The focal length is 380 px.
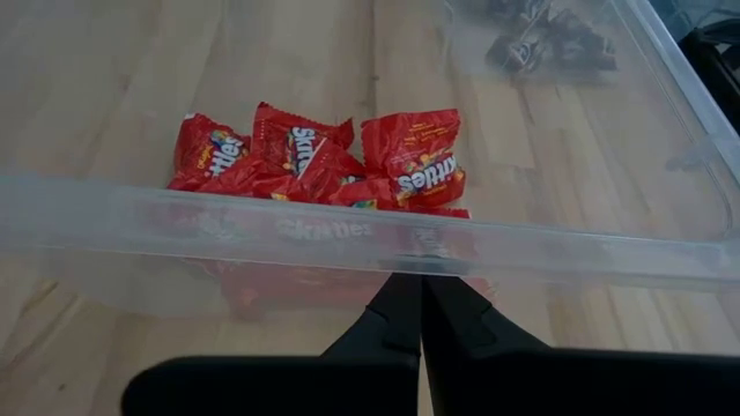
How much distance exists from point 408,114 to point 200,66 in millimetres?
176

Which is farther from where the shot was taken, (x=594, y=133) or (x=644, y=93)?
(x=644, y=93)

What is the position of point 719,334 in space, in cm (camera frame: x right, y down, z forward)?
(24.0, 8.6, 25.9)

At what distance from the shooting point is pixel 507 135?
0.321 m

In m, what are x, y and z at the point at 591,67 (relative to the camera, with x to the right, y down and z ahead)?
(0.232, -0.152, 0.399)

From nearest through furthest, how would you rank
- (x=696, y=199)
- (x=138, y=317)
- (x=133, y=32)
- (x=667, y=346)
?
(x=138, y=317)
(x=667, y=346)
(x=133, y=32)
(x=696, y=199)

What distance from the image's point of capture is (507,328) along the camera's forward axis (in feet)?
0.214

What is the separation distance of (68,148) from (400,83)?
0.248m

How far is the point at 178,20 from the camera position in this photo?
1.047 ft

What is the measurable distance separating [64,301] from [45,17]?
240 millimetres

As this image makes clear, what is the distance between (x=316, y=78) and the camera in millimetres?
313

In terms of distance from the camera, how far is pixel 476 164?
29.7 cm

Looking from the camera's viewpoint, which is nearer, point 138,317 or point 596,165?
point 138,317

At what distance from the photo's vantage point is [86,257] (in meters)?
0.207

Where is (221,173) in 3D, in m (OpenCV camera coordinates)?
(-0.091, -0.022, 0.223)

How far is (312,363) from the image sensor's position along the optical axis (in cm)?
3.5

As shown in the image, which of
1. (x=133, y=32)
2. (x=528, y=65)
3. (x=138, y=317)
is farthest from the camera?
(x=528, y=65)

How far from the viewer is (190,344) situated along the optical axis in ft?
0.639

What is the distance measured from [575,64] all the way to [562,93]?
0.054 metres

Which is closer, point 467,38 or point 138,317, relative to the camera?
point 138,317

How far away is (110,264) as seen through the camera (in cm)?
20.8

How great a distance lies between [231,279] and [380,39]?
261 mm

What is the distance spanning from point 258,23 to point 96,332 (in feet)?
0.903
